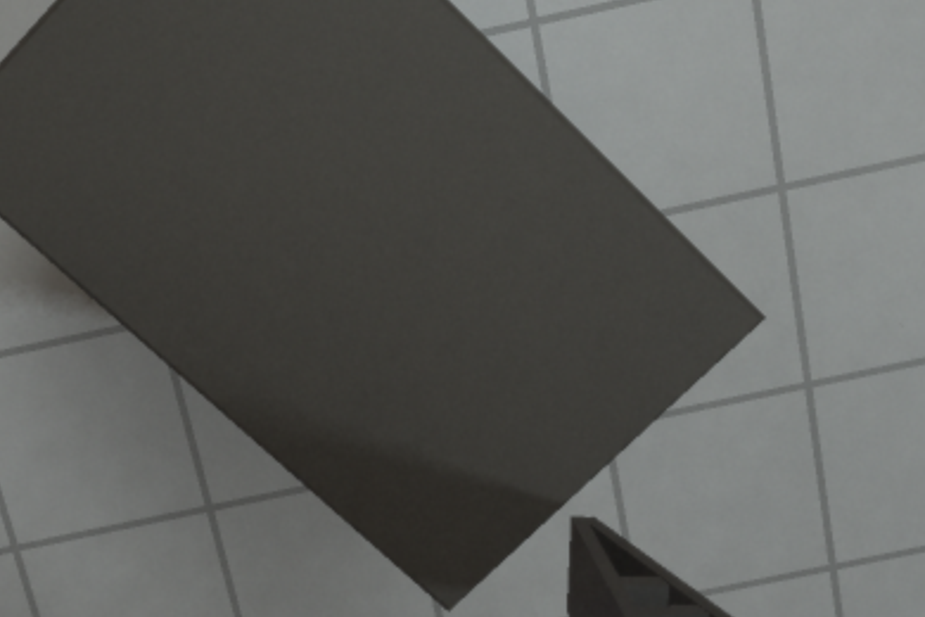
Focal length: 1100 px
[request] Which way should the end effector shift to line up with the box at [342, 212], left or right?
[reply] right
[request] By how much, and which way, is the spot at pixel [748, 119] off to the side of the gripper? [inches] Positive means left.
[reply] -3.8
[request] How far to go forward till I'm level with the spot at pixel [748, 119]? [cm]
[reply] 9.7
